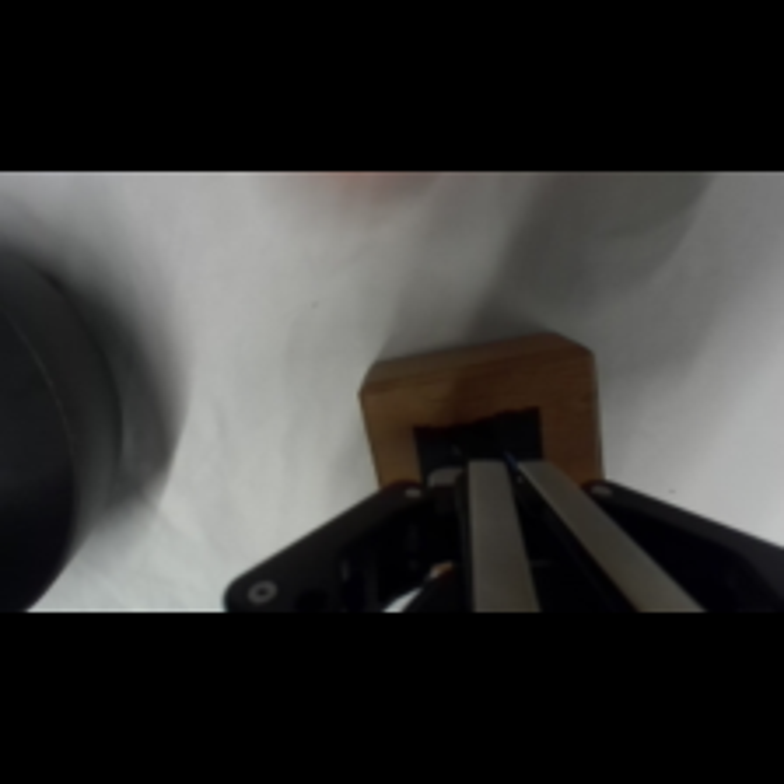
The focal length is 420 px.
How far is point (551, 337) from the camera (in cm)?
16.6
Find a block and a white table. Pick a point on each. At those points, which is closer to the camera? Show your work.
Block: at (481, 393), depth ≈ 14.4 cm
White table: at (316, 281), depth ≈ 17.7 cm
Comparison: 14.4 < 17.7
Closer: block
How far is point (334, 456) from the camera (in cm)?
19.8
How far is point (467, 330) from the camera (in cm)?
18.0
